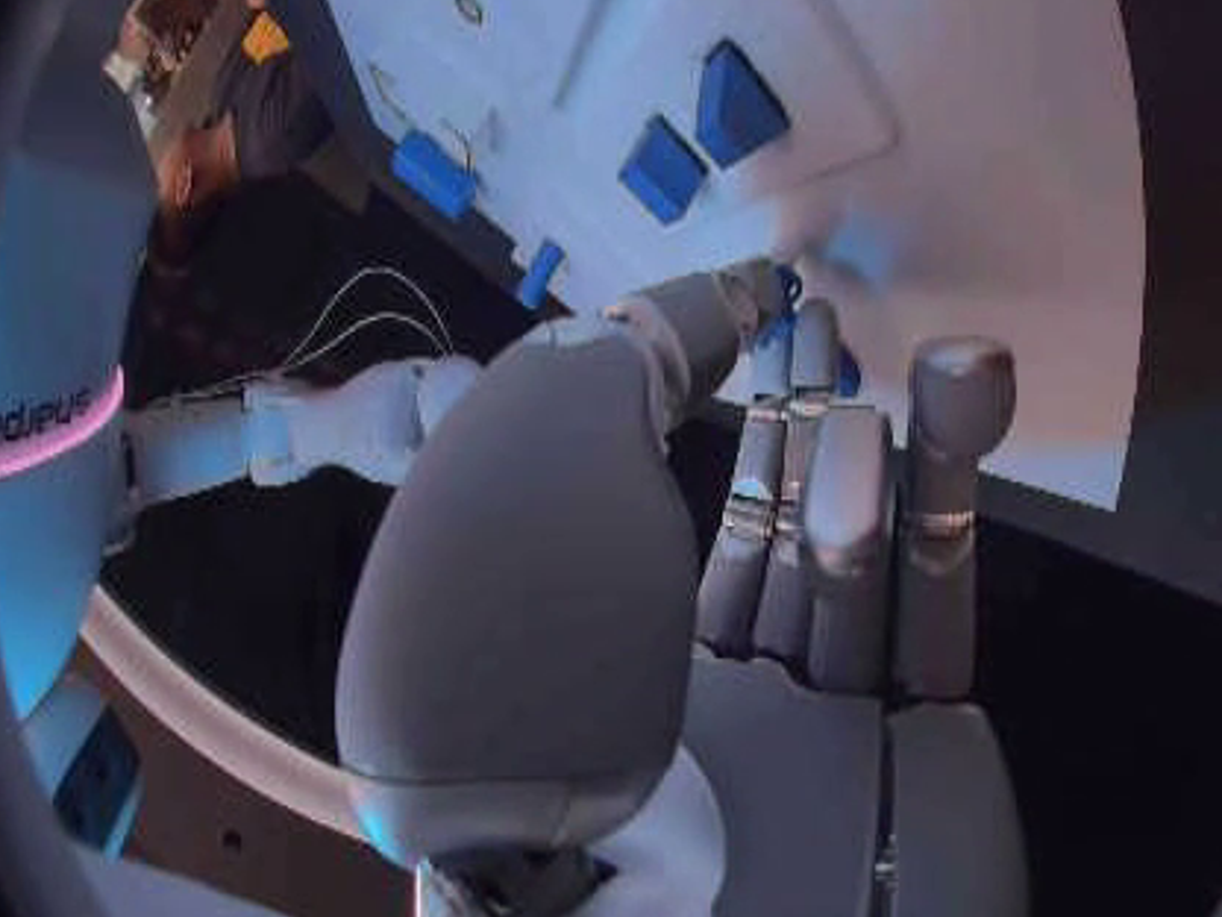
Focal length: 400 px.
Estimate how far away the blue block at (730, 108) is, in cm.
8.4
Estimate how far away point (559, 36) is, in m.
0.10
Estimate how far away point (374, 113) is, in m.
0.24
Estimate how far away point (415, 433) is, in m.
0.35
